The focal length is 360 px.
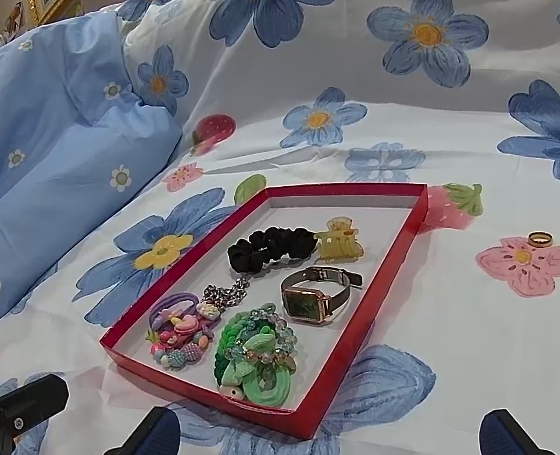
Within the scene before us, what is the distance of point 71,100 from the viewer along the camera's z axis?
74.4 cm

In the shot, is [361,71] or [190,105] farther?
[190,105]

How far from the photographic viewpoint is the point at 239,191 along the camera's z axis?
1.763 feet

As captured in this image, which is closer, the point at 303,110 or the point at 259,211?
the point at 259,211

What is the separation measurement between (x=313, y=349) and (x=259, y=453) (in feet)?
0.285

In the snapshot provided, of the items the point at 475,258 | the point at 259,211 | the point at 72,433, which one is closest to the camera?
the point at 72,433

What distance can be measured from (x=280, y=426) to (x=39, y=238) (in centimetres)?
56.9

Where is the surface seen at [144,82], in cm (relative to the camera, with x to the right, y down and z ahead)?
(-32.5, -35.9, 77.5)

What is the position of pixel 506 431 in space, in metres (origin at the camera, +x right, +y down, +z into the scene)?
(0.063, 0.054, 0.073)

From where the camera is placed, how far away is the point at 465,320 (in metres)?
0.204

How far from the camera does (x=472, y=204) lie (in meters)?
0.330

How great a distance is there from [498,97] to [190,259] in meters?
0.480

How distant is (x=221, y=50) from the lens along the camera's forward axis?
64.1 cm

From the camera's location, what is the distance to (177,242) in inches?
18.33

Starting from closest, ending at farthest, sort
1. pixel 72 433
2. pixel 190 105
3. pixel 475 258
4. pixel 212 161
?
pixel 72 433, pixel 475 258, pixel 212 161, pixel 190 105

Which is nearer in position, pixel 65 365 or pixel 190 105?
pixel 65 365

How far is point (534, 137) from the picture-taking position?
0.403 meters

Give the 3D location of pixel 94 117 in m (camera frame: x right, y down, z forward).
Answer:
(-0.444, -0.282, 0.755)

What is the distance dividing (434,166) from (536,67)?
0.253 metres

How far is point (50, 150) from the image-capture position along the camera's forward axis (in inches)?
26.95

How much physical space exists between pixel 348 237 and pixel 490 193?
0.553 feet

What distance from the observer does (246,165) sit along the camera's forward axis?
0.590 m

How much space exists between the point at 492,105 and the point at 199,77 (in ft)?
1.793
